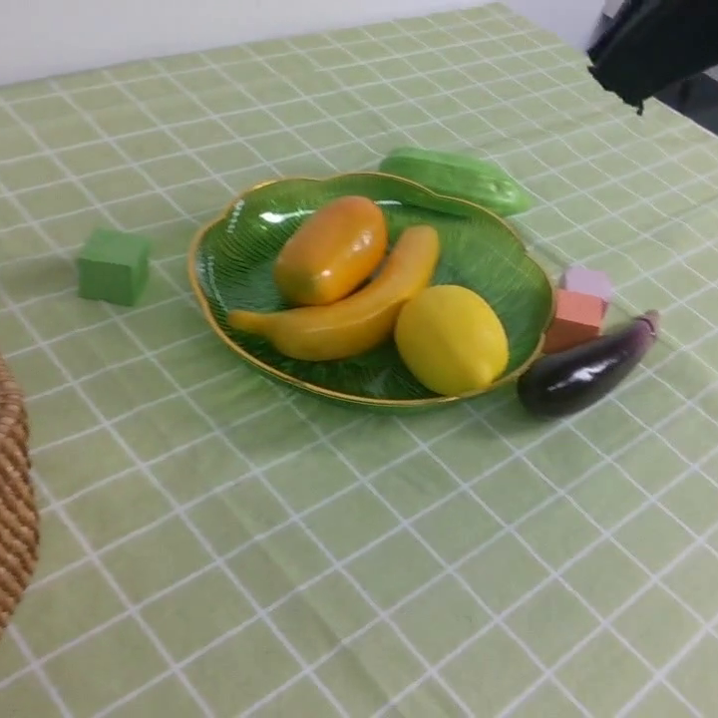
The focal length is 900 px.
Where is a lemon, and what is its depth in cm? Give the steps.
Pixel: (449, 330)
Opposite edges: (418, 294), (484, 387)
Span in pixels = √((484 - 418)² + (387 - 294)²) = 114 px
Physical span ≈ 7.2 cm
Depth = focal length · physical span / span in pixels = 900 · 7.2 / 114 = 56.8 cm
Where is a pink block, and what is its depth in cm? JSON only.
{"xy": [585, 285], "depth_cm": 63.3}
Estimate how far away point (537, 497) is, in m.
0.564
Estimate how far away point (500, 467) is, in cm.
57.5
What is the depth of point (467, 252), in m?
0.662
